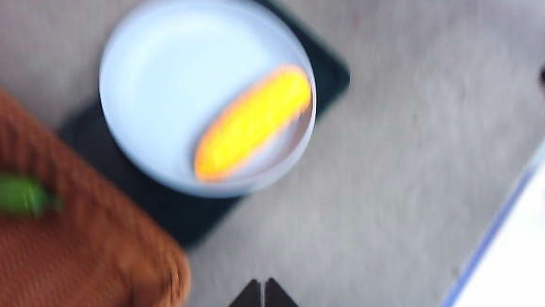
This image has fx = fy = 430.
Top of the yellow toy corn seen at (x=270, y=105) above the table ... 37 mm
